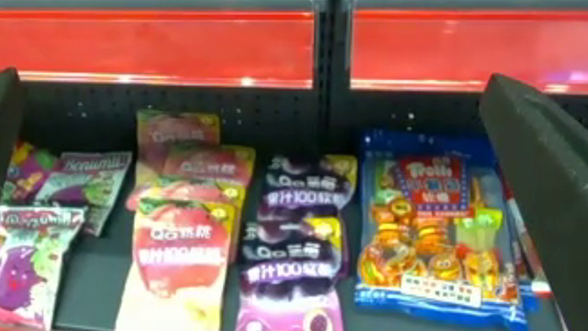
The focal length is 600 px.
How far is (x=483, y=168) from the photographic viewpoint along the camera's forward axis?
28.26 inches

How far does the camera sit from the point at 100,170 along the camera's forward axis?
749 millimetres

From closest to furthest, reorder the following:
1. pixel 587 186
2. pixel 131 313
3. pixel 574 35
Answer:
1. pixel 587 186
2. pixel 574 35
3. pixel 131 313

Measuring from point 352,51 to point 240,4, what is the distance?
2.41 inches

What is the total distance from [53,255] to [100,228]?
6.8 centimetres

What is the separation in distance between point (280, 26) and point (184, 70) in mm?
55

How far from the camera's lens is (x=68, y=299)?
63.4 centimetres

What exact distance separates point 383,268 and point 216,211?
188mm

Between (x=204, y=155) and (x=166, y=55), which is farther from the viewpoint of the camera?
(x=204, y=155)

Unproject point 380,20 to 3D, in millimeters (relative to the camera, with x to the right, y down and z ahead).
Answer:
(41, -70, 289)

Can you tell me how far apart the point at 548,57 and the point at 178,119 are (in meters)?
0.543

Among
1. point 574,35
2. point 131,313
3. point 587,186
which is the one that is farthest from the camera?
point 131,313

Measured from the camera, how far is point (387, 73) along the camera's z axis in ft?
0.982

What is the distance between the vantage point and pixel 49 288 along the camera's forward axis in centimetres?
61.9

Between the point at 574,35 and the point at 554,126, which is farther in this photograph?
the point at 574,35

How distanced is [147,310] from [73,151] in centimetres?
30.6

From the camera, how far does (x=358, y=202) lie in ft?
2.323

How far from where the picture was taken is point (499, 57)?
28.6 centimetres

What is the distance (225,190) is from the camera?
69.4 cm

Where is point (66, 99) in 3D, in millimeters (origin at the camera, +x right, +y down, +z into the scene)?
(-302, -87, 742)

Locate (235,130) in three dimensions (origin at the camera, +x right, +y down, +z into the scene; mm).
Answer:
(-79, -47, 769)

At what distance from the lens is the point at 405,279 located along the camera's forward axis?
620 millimetres

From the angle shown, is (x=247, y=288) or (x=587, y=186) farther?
(x=247, y=288)
